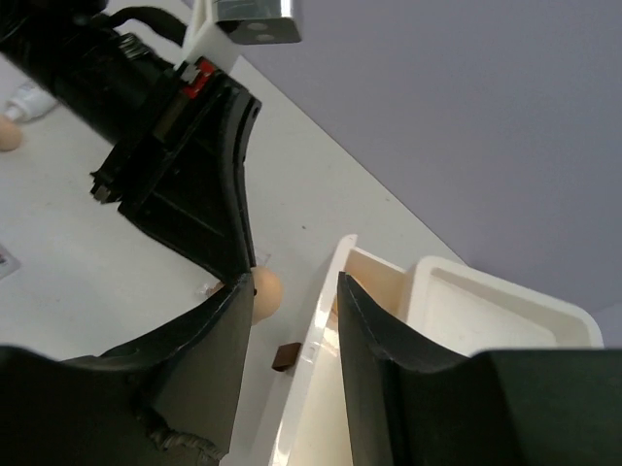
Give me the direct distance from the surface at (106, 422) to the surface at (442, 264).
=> about 0.363 m
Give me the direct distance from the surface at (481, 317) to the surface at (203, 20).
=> about 0.346 m
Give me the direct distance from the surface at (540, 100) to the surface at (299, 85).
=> about 0.438 m
